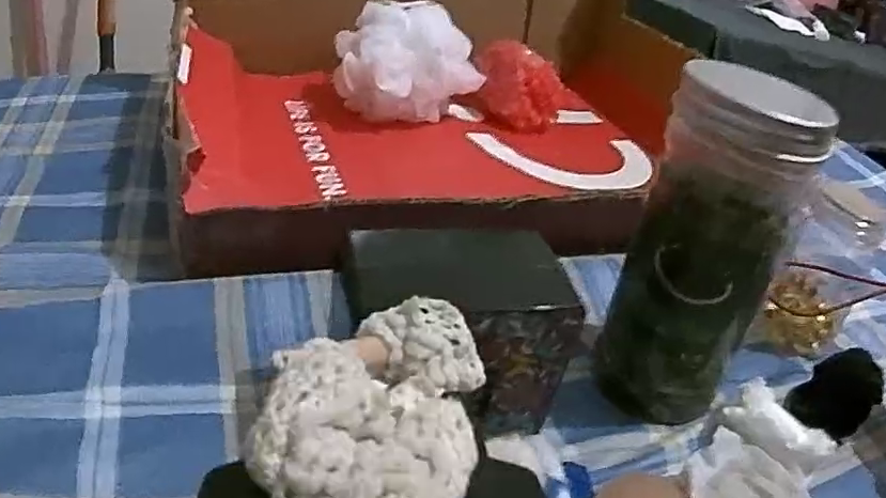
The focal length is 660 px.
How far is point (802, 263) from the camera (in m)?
0.260
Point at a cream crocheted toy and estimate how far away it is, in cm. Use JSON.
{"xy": [363, 462], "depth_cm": 8.3}
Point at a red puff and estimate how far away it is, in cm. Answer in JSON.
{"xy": [524, 90], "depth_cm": 43.3}
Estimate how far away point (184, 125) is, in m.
0.257
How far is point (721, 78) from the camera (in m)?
0.185
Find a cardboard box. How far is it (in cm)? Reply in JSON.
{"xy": [274, 167], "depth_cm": 35.9}
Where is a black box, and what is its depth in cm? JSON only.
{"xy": [512, 288], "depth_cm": 18.0}
